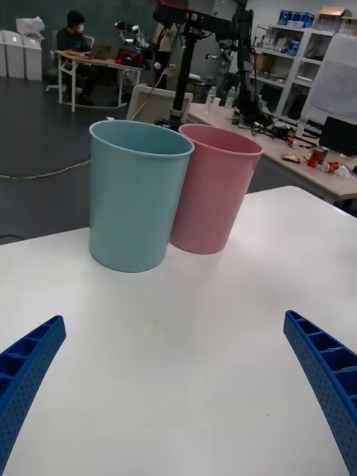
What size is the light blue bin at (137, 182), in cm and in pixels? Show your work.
Actual span ≈ 26.4 cm
Edge pixels: (142, 123), (142, 271)
Span in pixels = 271 − 123 = 148 px
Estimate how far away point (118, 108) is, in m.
5.190
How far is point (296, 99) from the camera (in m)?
6.780
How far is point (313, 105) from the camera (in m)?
5.935
